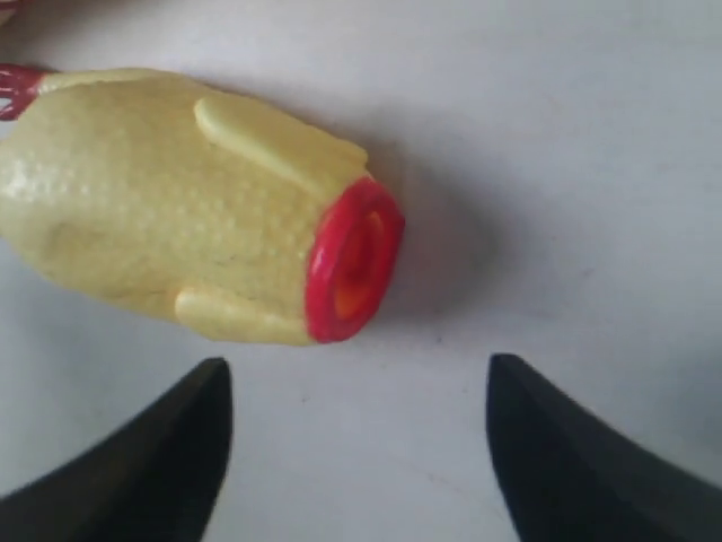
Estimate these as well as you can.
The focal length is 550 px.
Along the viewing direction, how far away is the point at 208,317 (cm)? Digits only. 16.9
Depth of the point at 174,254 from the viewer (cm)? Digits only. 15.6
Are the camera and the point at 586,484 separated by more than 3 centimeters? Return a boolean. true
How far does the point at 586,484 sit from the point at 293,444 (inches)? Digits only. 6.2
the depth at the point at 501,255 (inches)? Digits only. 6.8
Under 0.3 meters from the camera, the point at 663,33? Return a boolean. true
